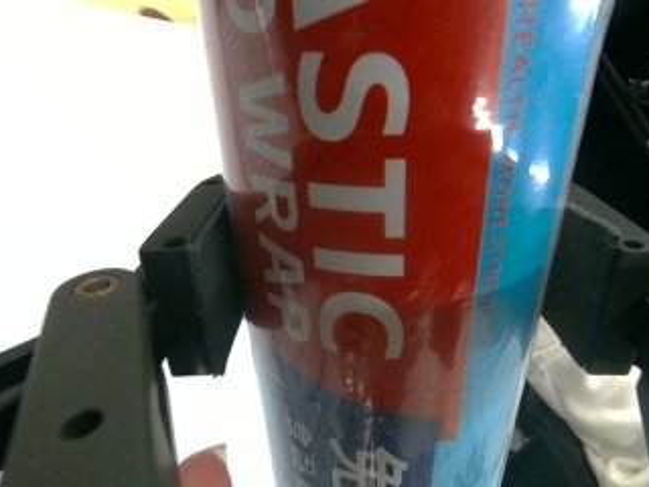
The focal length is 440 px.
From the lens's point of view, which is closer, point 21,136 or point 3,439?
point 3,439

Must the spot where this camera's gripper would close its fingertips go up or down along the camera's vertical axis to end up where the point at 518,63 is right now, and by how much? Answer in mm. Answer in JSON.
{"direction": "up", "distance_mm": 20}

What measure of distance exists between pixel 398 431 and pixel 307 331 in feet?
0.087

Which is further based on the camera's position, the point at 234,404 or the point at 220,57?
the point at 234,404

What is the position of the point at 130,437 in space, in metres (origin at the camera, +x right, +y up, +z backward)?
(-0.023, -0.023, -0.054)

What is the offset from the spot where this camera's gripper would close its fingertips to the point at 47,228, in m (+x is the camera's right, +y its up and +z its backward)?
(-0.184, 0.005, -0.178)

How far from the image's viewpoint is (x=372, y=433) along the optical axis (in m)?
0.084

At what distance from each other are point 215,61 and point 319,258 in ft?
0.117

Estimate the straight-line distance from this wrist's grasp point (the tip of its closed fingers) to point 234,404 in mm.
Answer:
247

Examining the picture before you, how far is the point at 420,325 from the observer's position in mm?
73

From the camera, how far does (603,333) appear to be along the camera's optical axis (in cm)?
8.1

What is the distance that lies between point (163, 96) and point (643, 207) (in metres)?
1.143

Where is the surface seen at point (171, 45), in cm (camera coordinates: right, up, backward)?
(-15.6, 20.3, -46.4)

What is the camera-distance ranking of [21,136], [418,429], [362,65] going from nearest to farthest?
[362,65] < [418,429] < [21,136]

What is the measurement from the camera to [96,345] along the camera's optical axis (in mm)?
67

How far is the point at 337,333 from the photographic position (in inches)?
3.02

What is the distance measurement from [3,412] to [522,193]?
0.085 m

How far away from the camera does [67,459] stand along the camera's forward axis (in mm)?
52

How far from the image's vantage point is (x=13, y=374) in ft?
0.243

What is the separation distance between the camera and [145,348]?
6.8cm

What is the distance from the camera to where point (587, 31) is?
0.061 metres

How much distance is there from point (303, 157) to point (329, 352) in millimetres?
35

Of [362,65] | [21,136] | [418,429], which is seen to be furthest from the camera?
[21,136]

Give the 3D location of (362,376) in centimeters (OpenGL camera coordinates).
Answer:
(0.7, -2.4, -7.9)

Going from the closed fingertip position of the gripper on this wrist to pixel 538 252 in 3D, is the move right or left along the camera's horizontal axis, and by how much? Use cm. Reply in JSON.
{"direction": "right", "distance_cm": 2.4}

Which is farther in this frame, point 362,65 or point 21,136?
point 21,136
